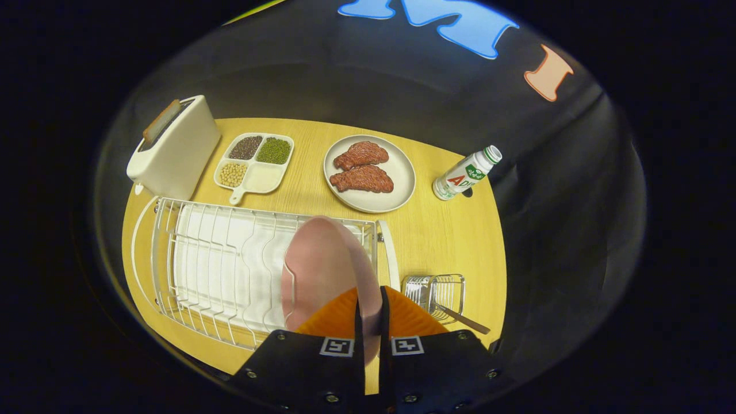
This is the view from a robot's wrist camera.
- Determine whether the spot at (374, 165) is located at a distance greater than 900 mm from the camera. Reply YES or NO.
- NO
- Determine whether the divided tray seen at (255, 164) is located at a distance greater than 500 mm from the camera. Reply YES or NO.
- NO
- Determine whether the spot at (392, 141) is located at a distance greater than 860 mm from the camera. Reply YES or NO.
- NO
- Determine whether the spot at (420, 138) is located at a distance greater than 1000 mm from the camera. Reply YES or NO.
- NO
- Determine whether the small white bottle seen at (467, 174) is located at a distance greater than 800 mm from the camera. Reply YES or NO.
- NO
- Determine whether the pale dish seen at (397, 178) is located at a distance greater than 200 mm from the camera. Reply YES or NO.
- YES
